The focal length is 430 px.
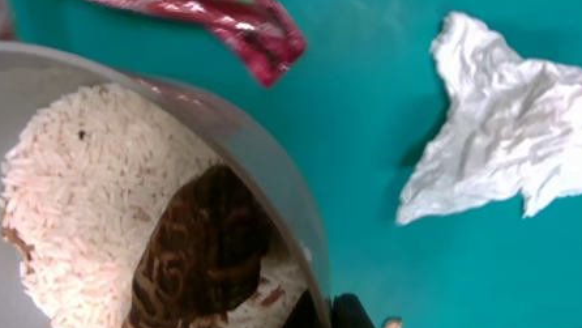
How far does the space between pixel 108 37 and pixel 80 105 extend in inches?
3.79

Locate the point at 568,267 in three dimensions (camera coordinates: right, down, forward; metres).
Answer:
(0.145, 0.054, 0.208)

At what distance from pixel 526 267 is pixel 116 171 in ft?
0.648

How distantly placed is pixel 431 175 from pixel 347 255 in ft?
0.209

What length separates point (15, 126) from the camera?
0.123m

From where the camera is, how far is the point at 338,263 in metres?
0.214

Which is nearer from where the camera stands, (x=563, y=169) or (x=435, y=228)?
(x=563, y=169)

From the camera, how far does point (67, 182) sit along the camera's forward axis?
12.9 centimetres

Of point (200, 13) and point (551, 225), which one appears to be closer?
point (200, 13)

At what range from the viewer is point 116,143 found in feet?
0.410

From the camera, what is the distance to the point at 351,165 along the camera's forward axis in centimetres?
20.7

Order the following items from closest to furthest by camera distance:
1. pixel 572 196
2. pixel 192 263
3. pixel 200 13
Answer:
pixel 192 263
pixel 200 13
pixel 572 196

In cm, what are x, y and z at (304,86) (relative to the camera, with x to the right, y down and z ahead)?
(0.7, -3.7, 20.3)

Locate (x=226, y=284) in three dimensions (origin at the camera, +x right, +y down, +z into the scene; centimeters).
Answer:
(-1.7, 3.2, 11.5)

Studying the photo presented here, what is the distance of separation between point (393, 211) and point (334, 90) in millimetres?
66

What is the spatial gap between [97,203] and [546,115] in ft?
0.536

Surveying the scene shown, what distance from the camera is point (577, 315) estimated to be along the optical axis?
211 millimetres

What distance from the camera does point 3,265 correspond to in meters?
0.134

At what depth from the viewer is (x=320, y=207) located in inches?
8.29

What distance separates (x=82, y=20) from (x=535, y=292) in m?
0.262

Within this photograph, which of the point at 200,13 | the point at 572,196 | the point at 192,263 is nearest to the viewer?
the point at 192,263

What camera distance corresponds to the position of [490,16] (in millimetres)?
193

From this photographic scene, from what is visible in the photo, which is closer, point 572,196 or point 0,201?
point 0,201
